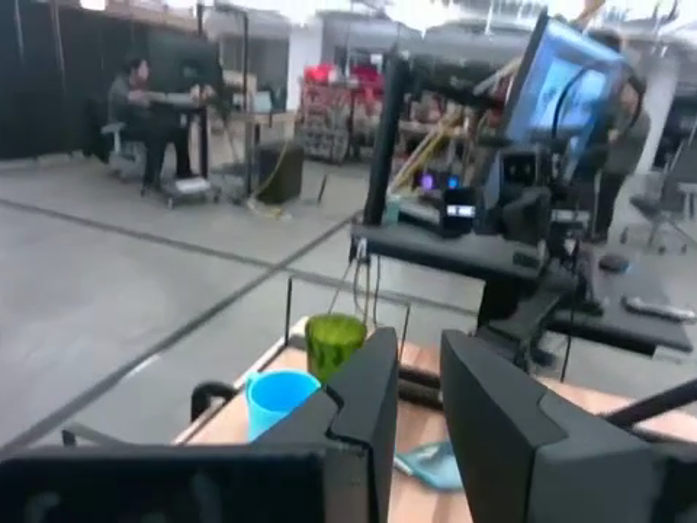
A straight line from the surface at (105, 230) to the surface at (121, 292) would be 1.2 m long.
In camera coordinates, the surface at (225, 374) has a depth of 2.3 m.
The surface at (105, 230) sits 3.9 m from the camera.
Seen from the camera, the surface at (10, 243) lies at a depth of 3.5 m.
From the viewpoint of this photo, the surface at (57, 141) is 4.8 m away.
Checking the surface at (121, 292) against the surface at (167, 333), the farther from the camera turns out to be the surface at (121, 292).
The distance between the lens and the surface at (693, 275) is 3.8 m.
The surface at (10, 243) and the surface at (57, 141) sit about 1.8 m from each other.
